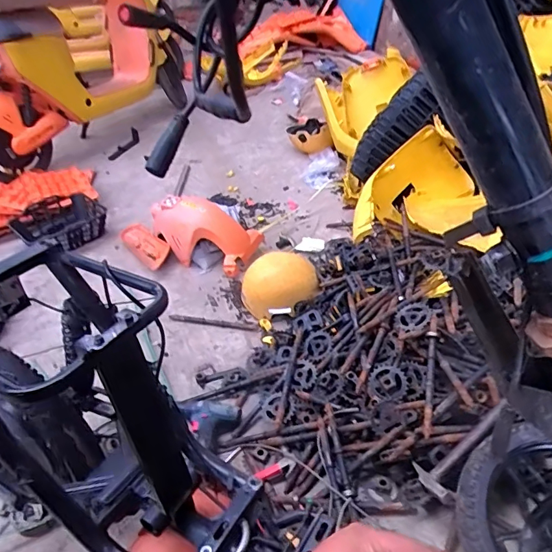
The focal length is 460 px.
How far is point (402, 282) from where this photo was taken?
1235 mm

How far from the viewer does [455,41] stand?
0.17m

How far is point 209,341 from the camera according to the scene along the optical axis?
4.320 ft

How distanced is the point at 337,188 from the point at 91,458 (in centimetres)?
141.3

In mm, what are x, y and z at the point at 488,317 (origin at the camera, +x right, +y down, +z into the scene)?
(116, 23, 251)

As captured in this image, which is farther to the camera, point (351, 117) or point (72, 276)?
point (351, 117)

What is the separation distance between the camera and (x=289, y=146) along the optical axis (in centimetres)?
234.9

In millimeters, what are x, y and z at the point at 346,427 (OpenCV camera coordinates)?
(151, 326, 977)

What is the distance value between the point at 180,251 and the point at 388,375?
0.88m

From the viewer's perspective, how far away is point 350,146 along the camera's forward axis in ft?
6.82

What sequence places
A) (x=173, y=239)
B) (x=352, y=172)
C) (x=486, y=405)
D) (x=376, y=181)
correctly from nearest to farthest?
1. (x=486, y=405)
2. (x=376, y=181)
3. (x=173, y=239)
4. (x=352, y=172)

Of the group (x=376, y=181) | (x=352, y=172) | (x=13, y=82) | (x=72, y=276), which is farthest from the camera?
(x=13, y=82)

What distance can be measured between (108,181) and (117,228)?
57.1cm

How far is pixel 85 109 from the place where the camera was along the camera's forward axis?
234.4cm

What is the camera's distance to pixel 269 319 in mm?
1333

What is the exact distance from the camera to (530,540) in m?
0.52

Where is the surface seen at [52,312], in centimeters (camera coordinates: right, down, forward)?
(-68.8, 11.3, 141.1)

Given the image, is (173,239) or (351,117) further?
(351,117)

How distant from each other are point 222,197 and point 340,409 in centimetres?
122.9

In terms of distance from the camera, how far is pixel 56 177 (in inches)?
78.46

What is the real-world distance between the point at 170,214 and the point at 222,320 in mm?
463

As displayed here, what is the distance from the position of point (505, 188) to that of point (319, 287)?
1.11 meters
